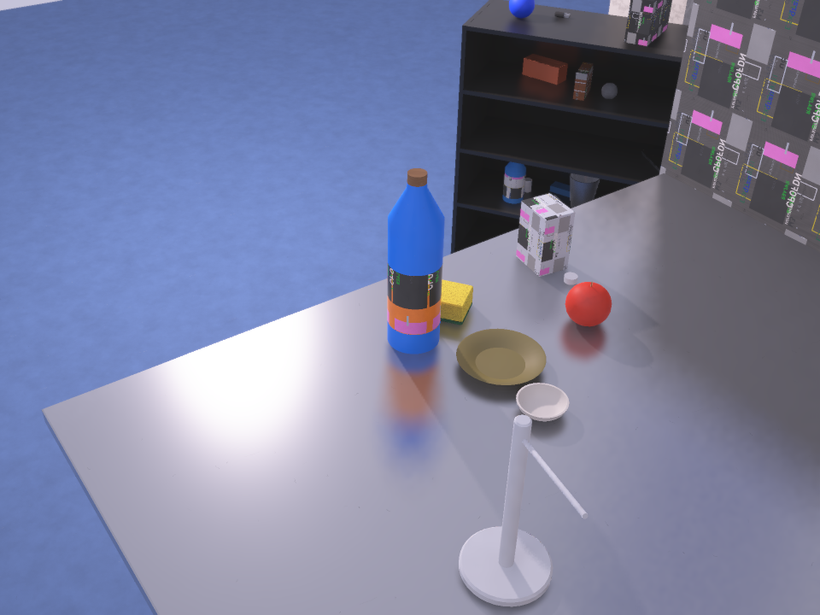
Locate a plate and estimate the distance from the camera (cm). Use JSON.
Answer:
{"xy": [500, 356], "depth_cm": 149.4}

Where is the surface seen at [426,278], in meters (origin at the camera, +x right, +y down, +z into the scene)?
(0.026, -0.046, 1.418)

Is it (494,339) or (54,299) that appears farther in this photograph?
(54,299)

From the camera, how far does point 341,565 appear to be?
3.784 feet

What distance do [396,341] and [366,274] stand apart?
4.973 ft

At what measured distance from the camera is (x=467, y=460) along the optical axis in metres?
1.306

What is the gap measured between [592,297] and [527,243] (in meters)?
0.219

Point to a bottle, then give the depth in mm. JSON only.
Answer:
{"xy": [415, 267], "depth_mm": 1402}

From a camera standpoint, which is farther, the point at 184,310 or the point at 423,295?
the point at 184,310

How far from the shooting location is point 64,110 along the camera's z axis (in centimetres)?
401.6

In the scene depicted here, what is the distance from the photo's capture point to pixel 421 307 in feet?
4.753

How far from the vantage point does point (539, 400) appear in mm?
1409

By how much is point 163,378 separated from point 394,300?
0.386 metres

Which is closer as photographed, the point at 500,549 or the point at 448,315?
the point at 500,549

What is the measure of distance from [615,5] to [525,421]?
1.974 m

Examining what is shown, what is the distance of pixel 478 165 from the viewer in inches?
110.34

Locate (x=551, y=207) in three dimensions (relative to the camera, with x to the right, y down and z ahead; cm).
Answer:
(25.8, -18.1, 165.7)

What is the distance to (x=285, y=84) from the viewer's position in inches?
169.07

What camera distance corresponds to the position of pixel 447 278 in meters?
1.684
